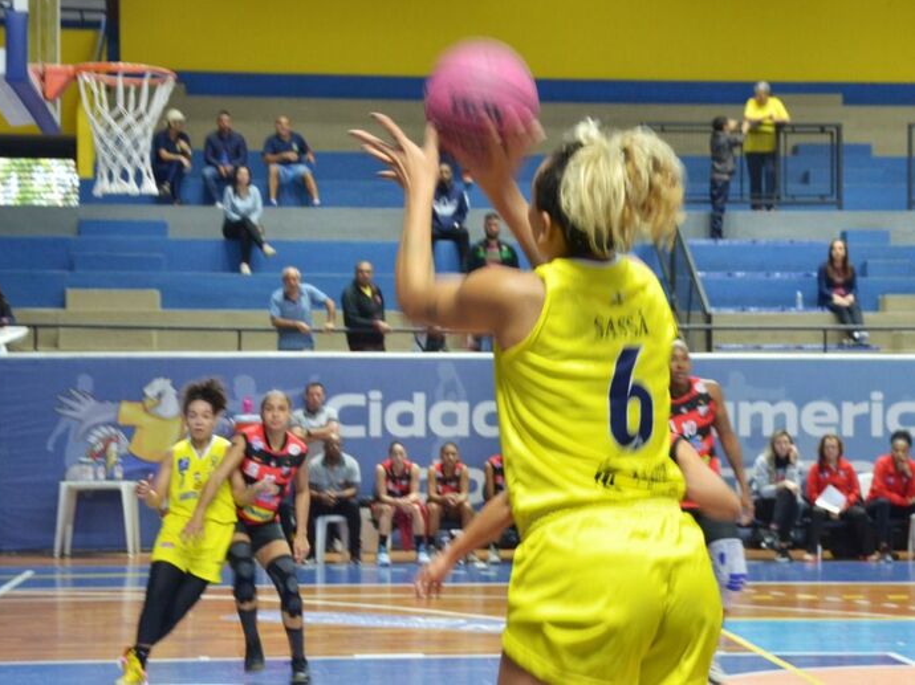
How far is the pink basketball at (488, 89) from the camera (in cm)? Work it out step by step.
Edge pixels: (424, 96), (539, 96)
Real size ≈ 25.5 cm
Apparent size = 539 − 424 = 115 px
Focal length ≈ 1740 px
Depth = focal length × real size / apparent size = 1740 × 25.5 / 115 = 385.8 cm
